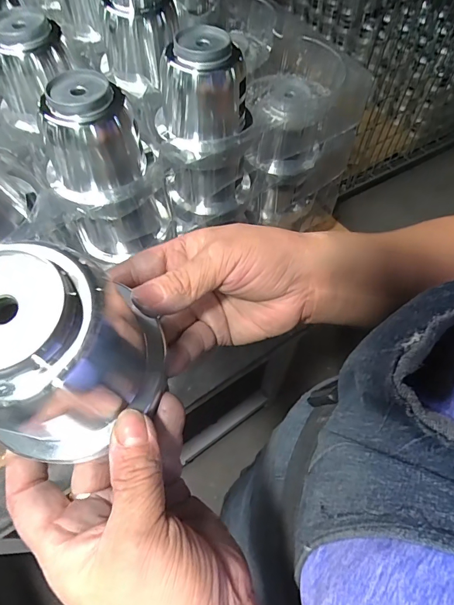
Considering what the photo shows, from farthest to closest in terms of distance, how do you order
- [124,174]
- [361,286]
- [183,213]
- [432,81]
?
[432,81], [183,213], [124,174], [361,286]

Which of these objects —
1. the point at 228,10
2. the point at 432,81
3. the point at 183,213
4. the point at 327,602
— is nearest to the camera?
the point at 327,602

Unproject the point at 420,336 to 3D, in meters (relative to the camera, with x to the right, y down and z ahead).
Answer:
(0.078, 0.014, 0.155)

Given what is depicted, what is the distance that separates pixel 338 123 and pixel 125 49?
0.227 metres

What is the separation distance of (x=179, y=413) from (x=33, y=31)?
32.9 cm

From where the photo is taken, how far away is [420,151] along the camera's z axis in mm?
1914

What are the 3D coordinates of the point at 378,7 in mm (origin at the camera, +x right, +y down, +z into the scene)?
(861, -1673, 2182)

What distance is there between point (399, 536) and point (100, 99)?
311 mm

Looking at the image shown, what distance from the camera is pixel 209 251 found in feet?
0.658

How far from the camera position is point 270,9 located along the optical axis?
46.0 cm

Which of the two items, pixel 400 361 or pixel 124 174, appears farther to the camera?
pixel 124 174

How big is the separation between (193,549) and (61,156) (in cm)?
27.5

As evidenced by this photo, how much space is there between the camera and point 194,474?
1139mm

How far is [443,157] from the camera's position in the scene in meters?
2.007

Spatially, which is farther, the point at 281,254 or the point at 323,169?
the point at 323,169

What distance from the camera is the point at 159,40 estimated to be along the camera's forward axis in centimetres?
37.2

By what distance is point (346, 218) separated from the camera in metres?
1.846

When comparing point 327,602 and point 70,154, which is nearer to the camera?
point 327,602

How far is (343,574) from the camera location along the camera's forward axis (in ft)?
0.497

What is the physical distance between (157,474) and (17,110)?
350mm

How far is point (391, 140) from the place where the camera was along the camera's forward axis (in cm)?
173.4

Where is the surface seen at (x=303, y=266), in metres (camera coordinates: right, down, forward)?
(0.043, -0.020, 0.216)

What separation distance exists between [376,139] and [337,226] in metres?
1.257
